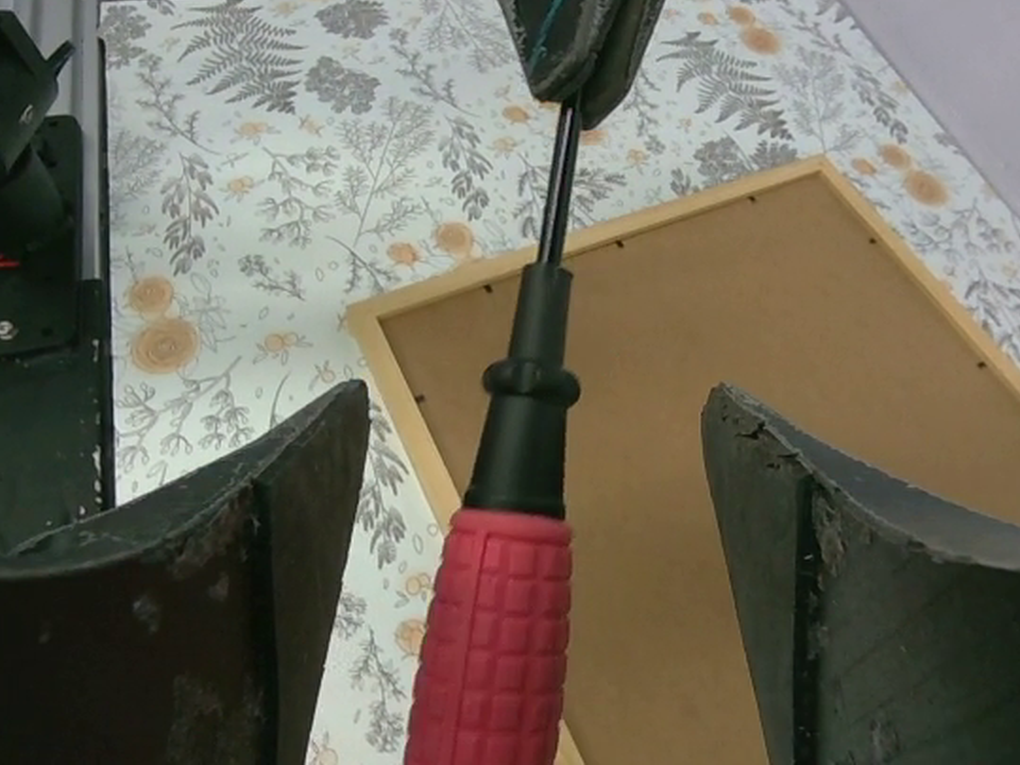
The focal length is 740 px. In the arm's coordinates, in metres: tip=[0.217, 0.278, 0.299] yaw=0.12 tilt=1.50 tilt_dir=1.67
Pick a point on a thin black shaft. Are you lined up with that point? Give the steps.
Thin black shaft: at (554, 231)
Going straight down, the gripper lands at: (534, 401)
Offset right in the image ≈ -0.003 m
Offset up in the image ≈ 0.012 m
Image right, in the arm's axes = (cos(yaw), sin(yaw)) = (cos(0.12), sin(0.12)) = (0.993, 0.120)
Image up, in the arm's axes = (-sin(yaw), cos(yaw)) = (-0.120, 0.993)
Move = offset right × image right + offset up × image up = -0.003 × (0.993, 0.120) + 0.012 × (-0.120, 0.993) = (-0.004, 0.012) m
New position = tip + move = (0.217, 0.278) + (-0.004, 0.012) = (0.213, 0.290) m
Length of the move = √((-0.004)² + 0.012²) = 0.013 m
Lined up (within 0.02 m)? 0.013 < 0.02, so yes
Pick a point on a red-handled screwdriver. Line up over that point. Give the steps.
Red-handled screwdriver: at (492, 669)
Going straight down, the gripper lands at: (534, 401)
Offset right in the image ≈ -0.011 m
Offset up in the image ≈ -0.054 m
Image right, in the arm's axes = (cos(yaw), sin(yaw)) = (cos(0.12), sin(0.12)) = (0.993, 0.120)
Image up, in the arm's axes = (-sin(yaw), cos(yaw)) = (-0.120, 0.993)
Move = offset right × image right + offset up × image up = -0.011 × (0.993, 0.120) + (-0.054) × (-0.120, 0.993) = (-0.004, -0.055) m
New position = tip + move = (0.217, 0.278) + (-0.004, -0.055) = (0.213, 0.223) m
Length of the move = √((-0.004)² + (-0.055)²) = 0.055 m
Lined up to begin with (within 0.02 m)? 0.055 ≥ 0.02, so no
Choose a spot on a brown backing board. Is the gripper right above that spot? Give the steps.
Brown backing board: at (767, 282)
Going straight down, the gripper lands at: (534, 401)
Offset right in the image ≈ 0.217 m
Offset up in the image ≈ 0.257 m
Image right, in the arm's axes = (cos(yaw), sin(yaw)) = (cos(0.12), sin(0.12)) = (0.993, 0.120)
Image up, in the arm's axes = (-sin(yaw), cos(yaw)) = (-0.120, 0.993)
Move = offset right × image right + offset up × image up = 0.217 × (0.993, 0.120) + 0.257 × (-0.120, 0.993) = (0.185, 0.281) m
New position = tip + move = (0.217, 0.278) + (0.185, 0.281) = (0.402, 0.559) m
Length of the move = √(0.185² + 0.281²) = 0.336 m
Lined up (within 0.02 m)? 0.336 ≥ 0.02, so no
